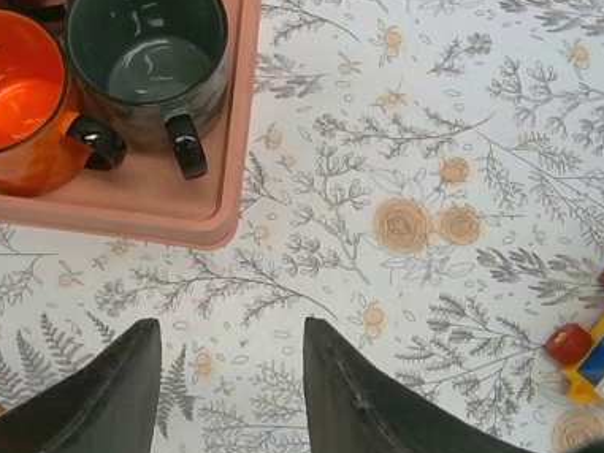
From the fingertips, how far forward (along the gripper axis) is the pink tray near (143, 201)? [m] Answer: 0.208
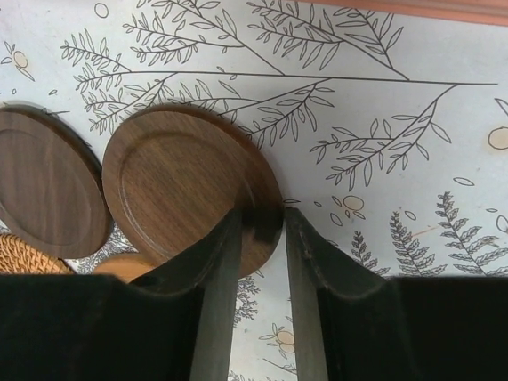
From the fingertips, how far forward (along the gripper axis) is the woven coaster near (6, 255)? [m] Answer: 0.020
